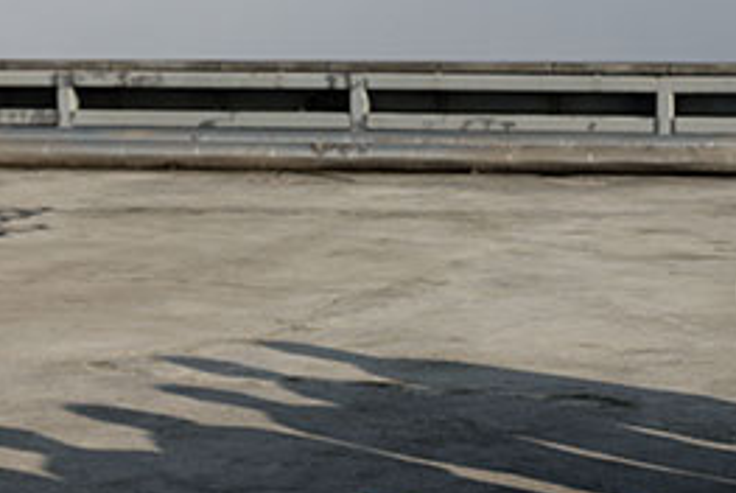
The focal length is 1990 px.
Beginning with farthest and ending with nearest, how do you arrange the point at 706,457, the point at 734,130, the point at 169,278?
1. the point at 734,130
2. the point at 169,278
3. the point at 706,457

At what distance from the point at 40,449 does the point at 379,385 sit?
1867 mm

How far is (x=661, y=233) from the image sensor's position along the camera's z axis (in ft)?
50.3

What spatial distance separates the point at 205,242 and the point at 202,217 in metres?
1.57

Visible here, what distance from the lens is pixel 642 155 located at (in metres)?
20.1

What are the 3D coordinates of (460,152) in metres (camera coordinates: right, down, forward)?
(0.93, -0.95, 20.11)

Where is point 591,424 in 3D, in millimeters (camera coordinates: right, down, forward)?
(994, 790, 8780)

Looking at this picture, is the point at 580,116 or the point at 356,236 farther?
the point at 580,116

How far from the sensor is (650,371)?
32.5 feet

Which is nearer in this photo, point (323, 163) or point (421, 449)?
point (421, 449)

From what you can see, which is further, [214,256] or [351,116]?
[351,116]

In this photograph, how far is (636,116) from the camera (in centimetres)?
1993

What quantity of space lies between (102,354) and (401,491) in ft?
10.3

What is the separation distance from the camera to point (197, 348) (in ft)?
34.8

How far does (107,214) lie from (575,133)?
5397mm

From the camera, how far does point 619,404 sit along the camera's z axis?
30.1ft

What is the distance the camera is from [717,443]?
845 cm

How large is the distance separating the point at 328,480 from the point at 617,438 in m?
1.40

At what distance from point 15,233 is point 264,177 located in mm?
4744

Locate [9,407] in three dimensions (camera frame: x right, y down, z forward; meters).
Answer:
(-1.62, 0.73, 9.18)

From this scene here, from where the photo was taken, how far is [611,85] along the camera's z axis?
65.0 ft

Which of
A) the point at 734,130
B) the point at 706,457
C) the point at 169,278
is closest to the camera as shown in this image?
the point at 706,457

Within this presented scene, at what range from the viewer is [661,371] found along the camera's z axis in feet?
32.6
